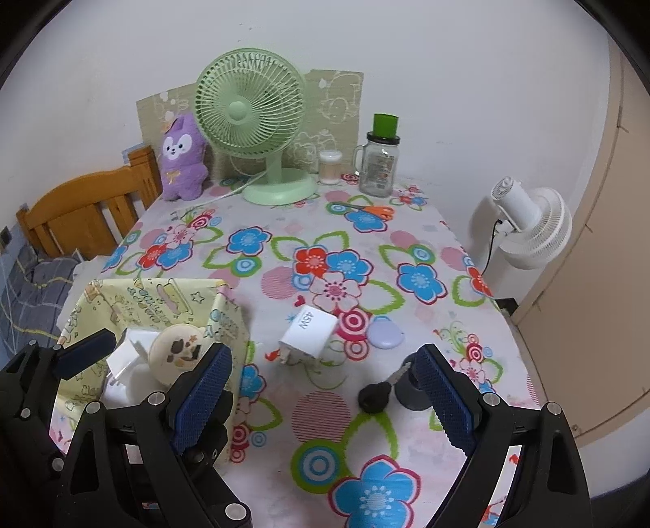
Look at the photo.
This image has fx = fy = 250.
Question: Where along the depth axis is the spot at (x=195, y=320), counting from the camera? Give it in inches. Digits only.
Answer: 9.5

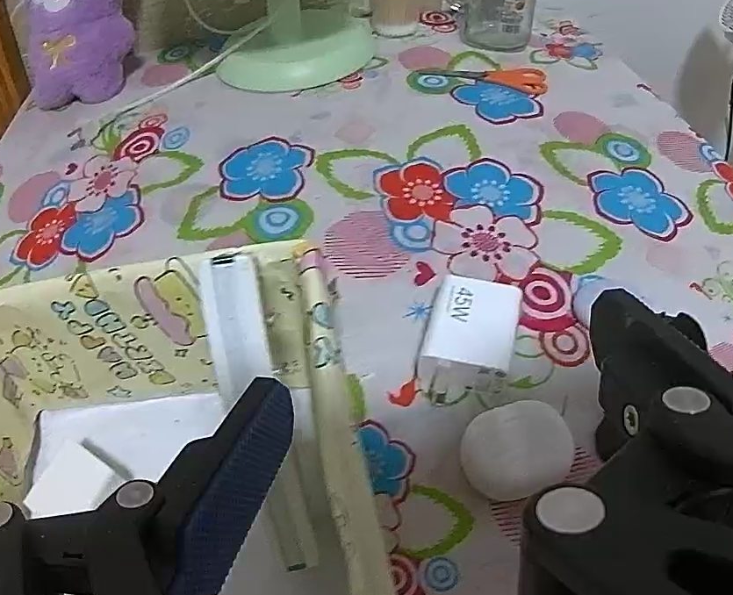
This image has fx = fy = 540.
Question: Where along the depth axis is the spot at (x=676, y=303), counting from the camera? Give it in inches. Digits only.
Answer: 11.8

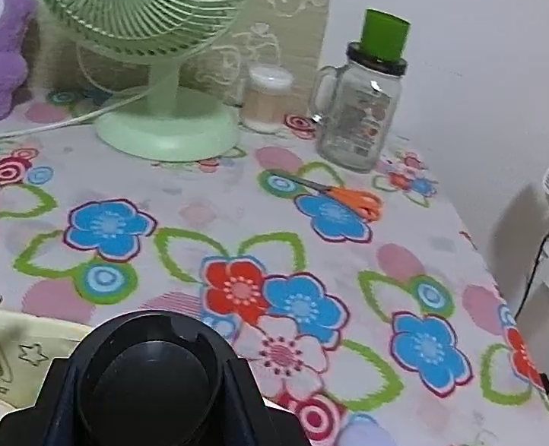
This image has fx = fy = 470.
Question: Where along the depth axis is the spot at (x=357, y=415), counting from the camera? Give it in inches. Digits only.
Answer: 11.6

